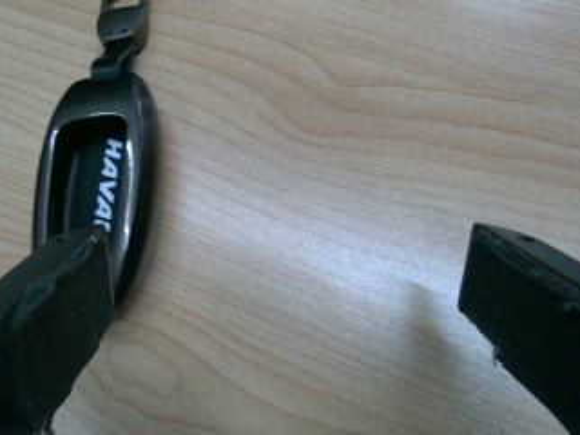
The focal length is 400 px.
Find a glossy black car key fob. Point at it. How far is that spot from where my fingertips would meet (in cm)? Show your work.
Where the fingertips would meet: pixel (282, 240), depth ~ 11.2 cm
Glossy black car key fob: pixel (95, 185), depth ~ 13.4 cm
Ahead = object depth - fingertip depth = 13.4 - 11.2 = 2.2 cm
Right of the fingertips ~ -6.2 cm
Down from the fingertips ~ -1.7 cm
Straight-line distance = sqrt(ahead**2 + right**2 + down**2) = sqrt(2.2**2 + (-6.2)**2 + (-1.7)**2) = 6.8 cm
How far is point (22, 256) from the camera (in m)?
0.14
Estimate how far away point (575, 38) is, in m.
0.14
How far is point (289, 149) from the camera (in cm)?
14.2
